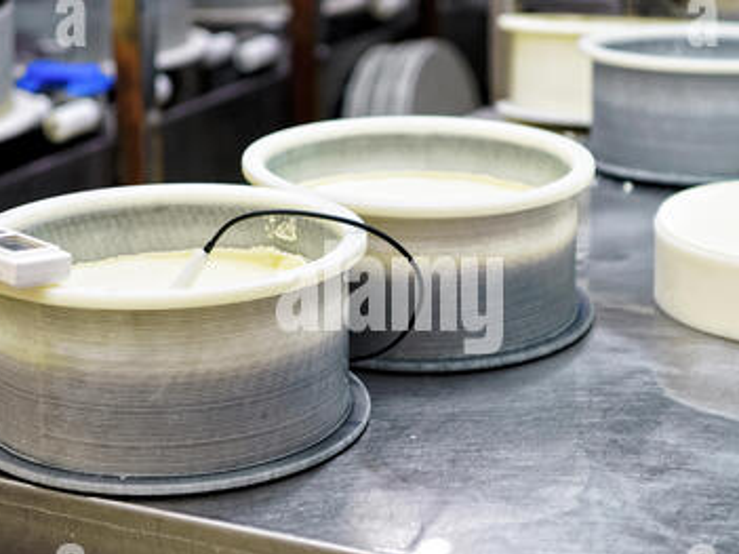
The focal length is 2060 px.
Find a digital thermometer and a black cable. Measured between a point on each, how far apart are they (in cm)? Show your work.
Digital thermometer: at (1, 253), depth ≈ 144.1 cm
Black cable: at (358, 226), depth ≈ 156.4 cm
Gap in the image plane ≈ 25.0 cm
Depth gap = 156.4 - 144.1 = 12.3 cm
Total distance = √(gap in the image plane² + depth gap²) = √(25.0² + 12.3²) = 27.9 cm
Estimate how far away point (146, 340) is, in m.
1.439
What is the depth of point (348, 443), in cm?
155.7
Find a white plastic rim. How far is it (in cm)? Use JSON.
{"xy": [182, 196], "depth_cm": 165.0}
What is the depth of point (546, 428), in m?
1.599
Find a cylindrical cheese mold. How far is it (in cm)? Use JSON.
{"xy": [165, 338], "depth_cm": 144.0}
